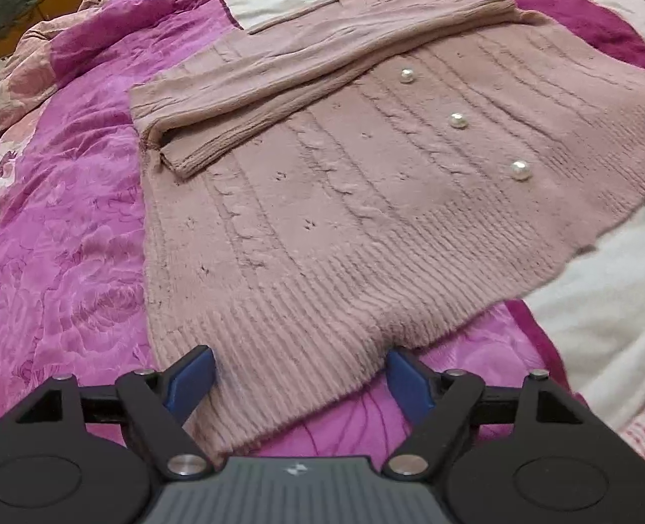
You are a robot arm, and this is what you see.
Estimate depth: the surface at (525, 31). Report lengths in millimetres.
298 mm

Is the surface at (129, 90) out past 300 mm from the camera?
Yes

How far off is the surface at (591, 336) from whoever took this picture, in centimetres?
13.2 cm

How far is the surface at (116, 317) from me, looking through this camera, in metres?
0.206 m

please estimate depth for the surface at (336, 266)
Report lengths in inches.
7.6 in

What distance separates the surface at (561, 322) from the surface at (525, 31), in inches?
13.1 in

